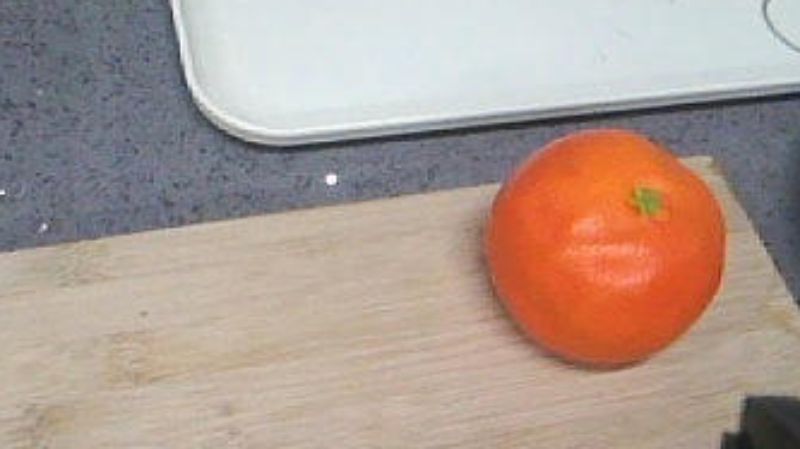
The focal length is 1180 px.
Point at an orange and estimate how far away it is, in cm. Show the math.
Position in the image: (609, 234)
Endpoints: (520, 163), (685, 328)
Size in pixels = √((685 − 520)² + (328 − 163)²) = 233 px
Real size ≈ 6.9 cm
Distance = focal length × real size / size in pixels = 1180 × 6.9 / 233 = 34.9 cm
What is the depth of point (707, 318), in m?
0.39
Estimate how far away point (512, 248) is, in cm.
35.3
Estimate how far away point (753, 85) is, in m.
0.46
